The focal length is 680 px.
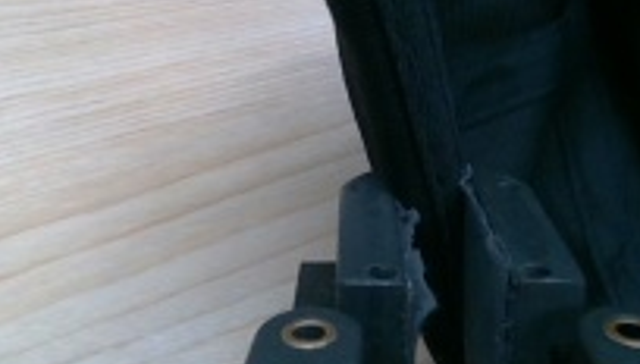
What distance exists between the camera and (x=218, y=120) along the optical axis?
18.8 cm

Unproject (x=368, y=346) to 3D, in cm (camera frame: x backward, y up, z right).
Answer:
(-7.7, -1.9, 0.6)

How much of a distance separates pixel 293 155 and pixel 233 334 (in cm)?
5.2

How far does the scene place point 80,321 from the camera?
0.503 feet

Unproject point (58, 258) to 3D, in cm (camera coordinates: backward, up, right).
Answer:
(-16.2, -1.8, -6.1)

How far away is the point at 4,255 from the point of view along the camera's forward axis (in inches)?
6.37

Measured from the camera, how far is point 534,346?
7.3cm

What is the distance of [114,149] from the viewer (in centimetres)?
18.1

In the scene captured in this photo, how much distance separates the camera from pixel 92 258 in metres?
0.162

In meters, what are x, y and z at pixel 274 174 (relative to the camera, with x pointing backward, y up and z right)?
(-0.178, 0.002, -0.012)

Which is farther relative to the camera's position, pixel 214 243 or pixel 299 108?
pixel 299 108

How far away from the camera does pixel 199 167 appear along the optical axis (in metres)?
0.178

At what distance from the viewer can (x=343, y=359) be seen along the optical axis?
0.066 meters

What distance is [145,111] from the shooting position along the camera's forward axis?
189mm

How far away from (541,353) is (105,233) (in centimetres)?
12.0

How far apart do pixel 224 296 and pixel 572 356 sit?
101 millimetres

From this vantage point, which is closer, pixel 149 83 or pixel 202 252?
pixel 202 252

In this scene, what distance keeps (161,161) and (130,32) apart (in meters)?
0.050

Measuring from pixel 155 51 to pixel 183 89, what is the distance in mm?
18

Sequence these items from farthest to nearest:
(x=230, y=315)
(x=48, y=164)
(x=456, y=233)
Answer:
(x=48, y=164) → (x=230, y=315) → (x=456, y=233)

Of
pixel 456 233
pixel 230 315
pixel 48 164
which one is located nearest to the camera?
pixel 456 233

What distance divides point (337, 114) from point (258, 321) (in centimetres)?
6.5

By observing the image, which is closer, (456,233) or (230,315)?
(456,233)
